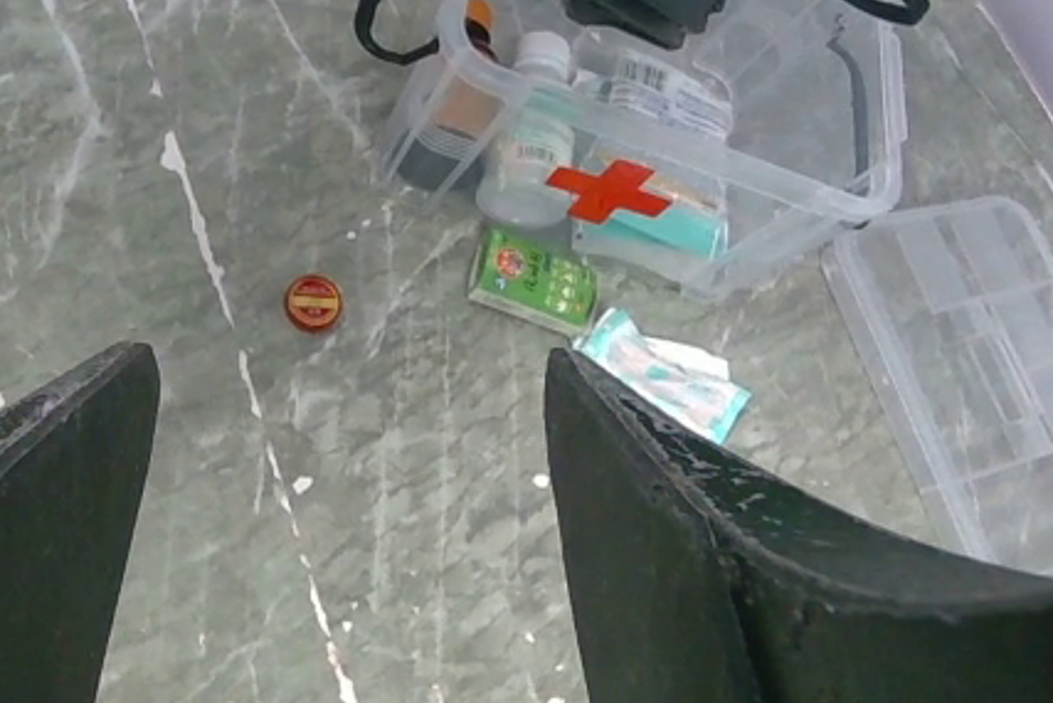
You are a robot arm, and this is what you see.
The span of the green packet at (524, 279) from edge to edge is 3.6 cm.
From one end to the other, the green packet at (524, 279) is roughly 6.3 cm.
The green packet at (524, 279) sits 46.1 cm from the camera.
